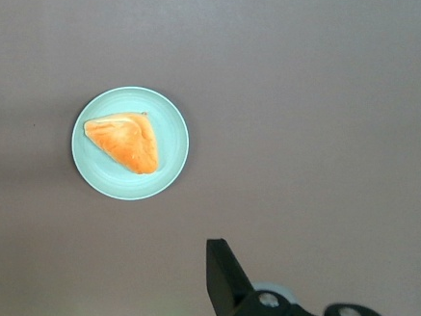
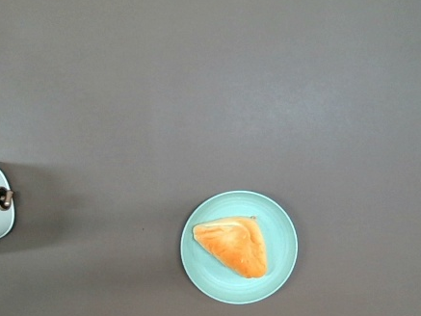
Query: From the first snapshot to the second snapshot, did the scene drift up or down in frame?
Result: down
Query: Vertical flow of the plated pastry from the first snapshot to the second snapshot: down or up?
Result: down
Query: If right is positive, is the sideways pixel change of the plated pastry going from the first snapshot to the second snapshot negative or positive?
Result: positive
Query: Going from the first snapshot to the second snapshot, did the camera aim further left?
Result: yes
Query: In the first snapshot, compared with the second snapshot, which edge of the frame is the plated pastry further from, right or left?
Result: right
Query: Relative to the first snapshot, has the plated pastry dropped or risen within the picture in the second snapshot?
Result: dropped
